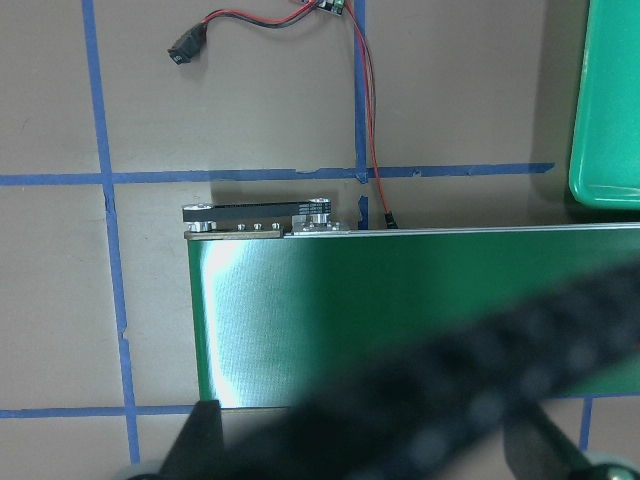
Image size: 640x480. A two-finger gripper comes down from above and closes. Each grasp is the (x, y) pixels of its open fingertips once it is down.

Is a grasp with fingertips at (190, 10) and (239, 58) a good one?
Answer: No

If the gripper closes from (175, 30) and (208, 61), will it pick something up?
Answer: Yes

